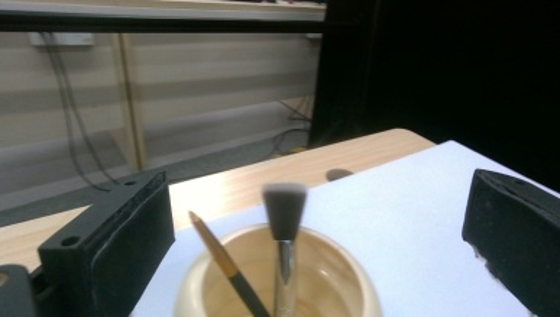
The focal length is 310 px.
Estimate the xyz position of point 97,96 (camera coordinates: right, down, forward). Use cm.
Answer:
(-68.1, -23.3, 117.5)

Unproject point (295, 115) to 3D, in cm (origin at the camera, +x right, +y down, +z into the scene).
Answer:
(10.7, -28.9, 209.3)

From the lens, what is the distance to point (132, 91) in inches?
49.45

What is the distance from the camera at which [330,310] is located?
0.608 feet

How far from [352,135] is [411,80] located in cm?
41.4

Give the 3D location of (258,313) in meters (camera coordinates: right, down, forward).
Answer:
(-0.011, 0.080, 0.161)

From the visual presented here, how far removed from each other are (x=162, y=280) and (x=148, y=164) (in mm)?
1365

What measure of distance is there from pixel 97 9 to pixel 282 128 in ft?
4.208

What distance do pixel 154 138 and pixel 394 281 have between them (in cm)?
145.7

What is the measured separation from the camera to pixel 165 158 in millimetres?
1574

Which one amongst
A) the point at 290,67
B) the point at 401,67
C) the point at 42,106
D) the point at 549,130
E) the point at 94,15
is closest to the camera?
the point at 94,15

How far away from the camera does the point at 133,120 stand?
1.301 meters

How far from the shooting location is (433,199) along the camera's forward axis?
0.396 meters

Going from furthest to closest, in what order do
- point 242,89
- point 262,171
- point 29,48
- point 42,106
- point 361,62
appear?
point 242,89 → point 361,62 → point 42,106 → point 29,48 → point 262,171

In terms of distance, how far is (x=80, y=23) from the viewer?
0.743m

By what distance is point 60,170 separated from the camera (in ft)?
4.134

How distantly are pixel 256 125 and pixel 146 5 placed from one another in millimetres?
956

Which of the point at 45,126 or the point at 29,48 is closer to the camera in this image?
the point at 29,48

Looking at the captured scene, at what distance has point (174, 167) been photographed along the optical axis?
1555mm

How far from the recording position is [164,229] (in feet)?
0.289

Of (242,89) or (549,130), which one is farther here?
(242,89)

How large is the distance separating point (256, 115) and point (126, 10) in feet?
3.405

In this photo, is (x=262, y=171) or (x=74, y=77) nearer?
(x=262, y=171)
